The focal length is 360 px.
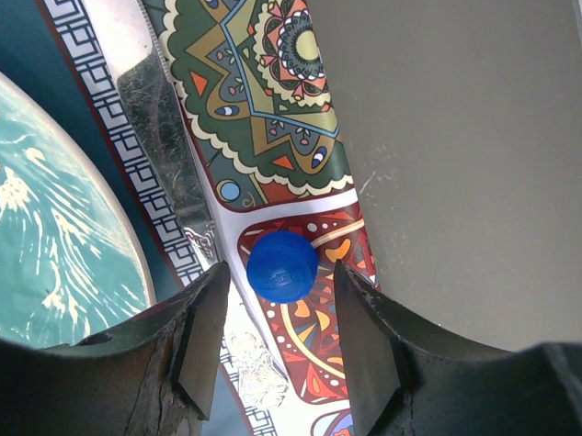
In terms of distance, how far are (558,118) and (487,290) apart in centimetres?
8.8

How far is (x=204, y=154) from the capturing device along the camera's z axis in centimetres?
14.4

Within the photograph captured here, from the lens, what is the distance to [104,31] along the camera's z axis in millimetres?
126

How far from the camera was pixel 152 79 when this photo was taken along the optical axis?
133mm

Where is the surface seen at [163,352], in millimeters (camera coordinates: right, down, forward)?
(-25, 26, 69)

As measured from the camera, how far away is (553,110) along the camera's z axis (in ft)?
0.517

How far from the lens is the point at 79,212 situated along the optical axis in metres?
0.128

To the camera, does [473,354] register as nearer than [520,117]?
Yes

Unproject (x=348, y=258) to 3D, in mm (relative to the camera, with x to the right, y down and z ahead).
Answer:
(25, 17, 155)

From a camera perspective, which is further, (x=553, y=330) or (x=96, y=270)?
(x=553, y=330)

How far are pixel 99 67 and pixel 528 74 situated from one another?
17.1 centimetres

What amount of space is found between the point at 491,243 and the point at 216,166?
0.447 feet

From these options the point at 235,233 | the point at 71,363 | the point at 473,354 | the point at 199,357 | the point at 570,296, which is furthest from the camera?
the point at 570,296

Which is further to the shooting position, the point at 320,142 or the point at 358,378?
the point at 320,142

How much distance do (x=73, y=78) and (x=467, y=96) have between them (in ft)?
0.510

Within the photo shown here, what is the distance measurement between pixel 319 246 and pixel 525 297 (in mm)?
121

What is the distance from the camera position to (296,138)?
0.139 metres

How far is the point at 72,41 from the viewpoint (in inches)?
4.97

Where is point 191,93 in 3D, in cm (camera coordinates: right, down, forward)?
(-3.8, -4.7, 13.6)

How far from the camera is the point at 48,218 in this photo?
0.132 metres

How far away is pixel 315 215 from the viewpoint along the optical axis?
0.150 m

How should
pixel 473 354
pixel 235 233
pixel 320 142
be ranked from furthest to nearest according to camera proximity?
1. pixel 235 233
2. pixel 320 142
3. pixel 473 354

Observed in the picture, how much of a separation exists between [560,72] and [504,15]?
0.120 ft
